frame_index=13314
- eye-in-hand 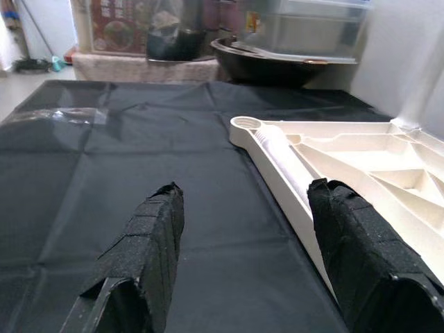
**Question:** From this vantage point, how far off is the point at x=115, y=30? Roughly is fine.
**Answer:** 97 cm.

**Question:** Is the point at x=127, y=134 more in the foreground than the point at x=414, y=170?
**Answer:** No.

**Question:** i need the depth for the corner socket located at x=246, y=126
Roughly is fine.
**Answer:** 49 cm.

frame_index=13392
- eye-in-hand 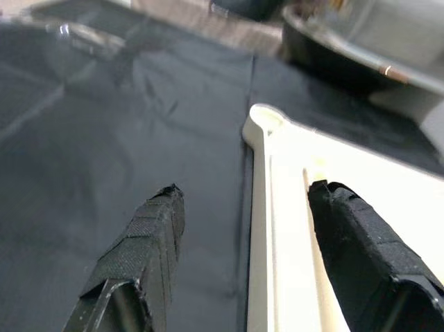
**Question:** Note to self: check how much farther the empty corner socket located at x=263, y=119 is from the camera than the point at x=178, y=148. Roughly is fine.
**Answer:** 5 cm.

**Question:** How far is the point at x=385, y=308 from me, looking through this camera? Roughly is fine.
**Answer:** 6 cm.

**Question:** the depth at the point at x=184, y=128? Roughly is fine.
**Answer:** 37 cm.

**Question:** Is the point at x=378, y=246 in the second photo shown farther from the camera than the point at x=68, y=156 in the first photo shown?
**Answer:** No.

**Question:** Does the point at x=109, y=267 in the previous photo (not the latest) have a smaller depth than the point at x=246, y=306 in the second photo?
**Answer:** Yes.

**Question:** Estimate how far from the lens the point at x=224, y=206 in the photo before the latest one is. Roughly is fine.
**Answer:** 34 cm.

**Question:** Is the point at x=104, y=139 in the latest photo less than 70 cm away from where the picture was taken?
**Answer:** Yes.

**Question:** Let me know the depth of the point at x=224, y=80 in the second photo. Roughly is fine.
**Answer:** 51 cm.

